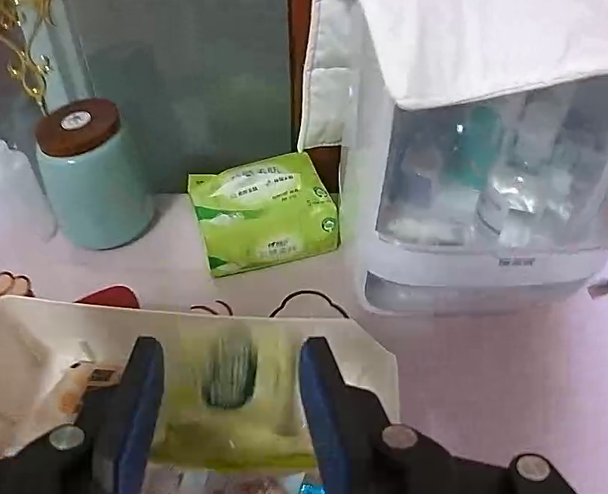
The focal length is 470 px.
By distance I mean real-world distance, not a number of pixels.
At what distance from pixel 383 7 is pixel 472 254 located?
185mm

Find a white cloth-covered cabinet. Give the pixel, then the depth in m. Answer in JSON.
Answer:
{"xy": [501, 155], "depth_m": 0.297}

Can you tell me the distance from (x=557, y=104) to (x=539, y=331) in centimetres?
23.0

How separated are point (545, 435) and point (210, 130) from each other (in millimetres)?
464

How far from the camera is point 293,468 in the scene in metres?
0.276

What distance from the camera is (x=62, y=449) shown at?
68mm

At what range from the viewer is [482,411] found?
1.156ft

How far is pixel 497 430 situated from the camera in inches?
13.39

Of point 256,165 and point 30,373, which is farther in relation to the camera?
point 256,165

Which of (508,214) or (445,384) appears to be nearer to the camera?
(508,214)

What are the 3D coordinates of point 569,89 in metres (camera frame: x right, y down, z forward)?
(0.179, -0.099, 0.254)

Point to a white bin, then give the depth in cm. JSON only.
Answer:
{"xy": [16, 313], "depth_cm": 31.6}

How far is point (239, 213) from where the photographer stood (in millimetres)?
407

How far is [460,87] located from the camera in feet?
0.720

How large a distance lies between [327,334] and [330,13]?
24.2 cm

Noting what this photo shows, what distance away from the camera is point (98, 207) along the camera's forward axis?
41.4 centimetres

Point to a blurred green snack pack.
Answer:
(228, 389)

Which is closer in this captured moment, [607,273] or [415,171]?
[415,171]

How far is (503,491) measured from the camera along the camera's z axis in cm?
7.1

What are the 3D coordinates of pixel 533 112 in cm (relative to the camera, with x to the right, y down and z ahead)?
(15.5, -8.5, 27.0)
